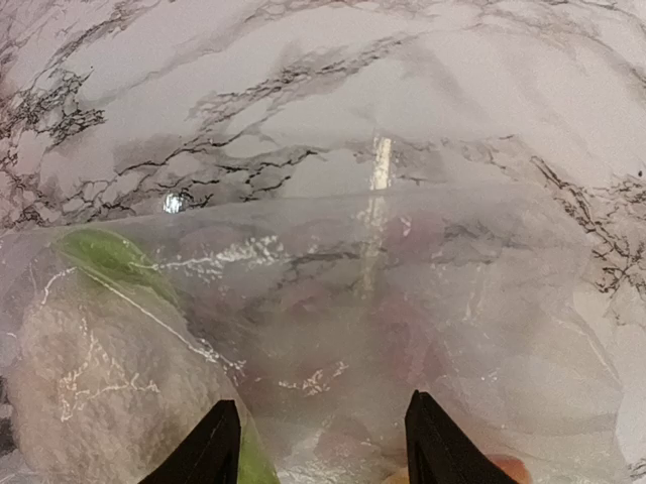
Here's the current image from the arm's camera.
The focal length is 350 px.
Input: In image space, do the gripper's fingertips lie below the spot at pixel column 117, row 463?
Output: no
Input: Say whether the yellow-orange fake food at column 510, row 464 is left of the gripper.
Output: no
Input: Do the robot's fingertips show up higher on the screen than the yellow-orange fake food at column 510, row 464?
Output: yes
